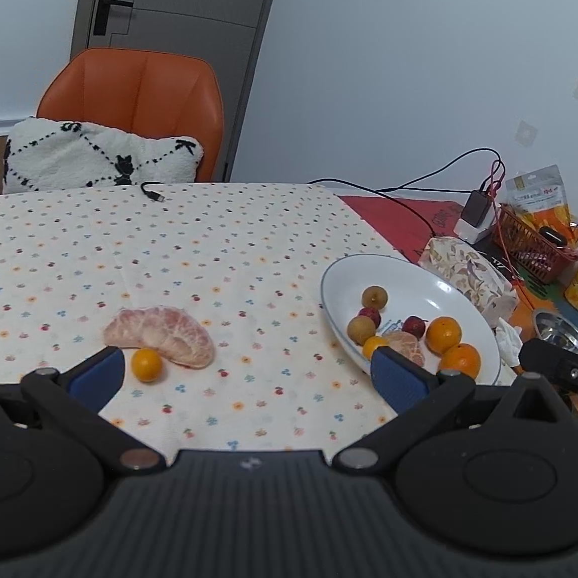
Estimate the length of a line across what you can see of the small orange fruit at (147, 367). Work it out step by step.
Physical size ≈ 2.5 cm
Opposite edges: (147, 348), (147, 383)
Size in the image = 383 - 348 = 35 px
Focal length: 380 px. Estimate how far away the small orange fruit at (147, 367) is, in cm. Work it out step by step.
Distance = focal length * physical size / size in the image = 380 * 2.5 / 35 = 27.1 cm
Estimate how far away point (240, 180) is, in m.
1.927
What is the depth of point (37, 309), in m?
0.286
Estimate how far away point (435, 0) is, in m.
0.804
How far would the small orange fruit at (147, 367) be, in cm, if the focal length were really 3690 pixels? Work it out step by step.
Distance = focal length * physical size / size in the image = 3690 * 2.5 / 35 = 263.6 cm
